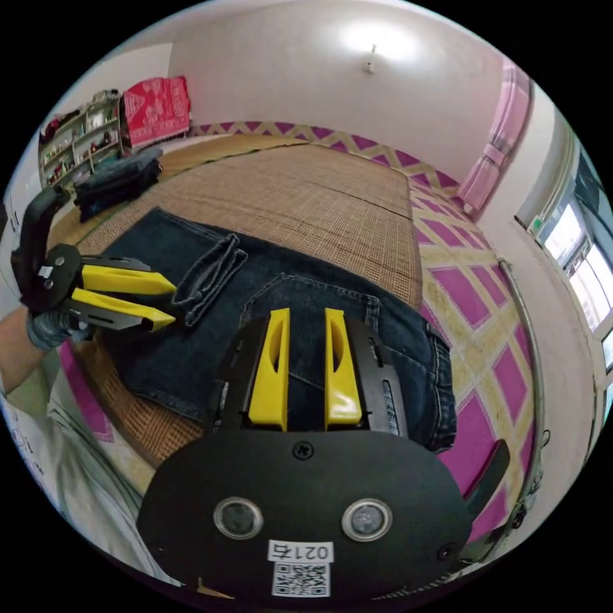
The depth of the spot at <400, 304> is 0.243 m.
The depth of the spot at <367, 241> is 0.375 m.
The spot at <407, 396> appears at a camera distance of 0.166 m.
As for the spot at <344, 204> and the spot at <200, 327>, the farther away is the spot at <344, 204>.
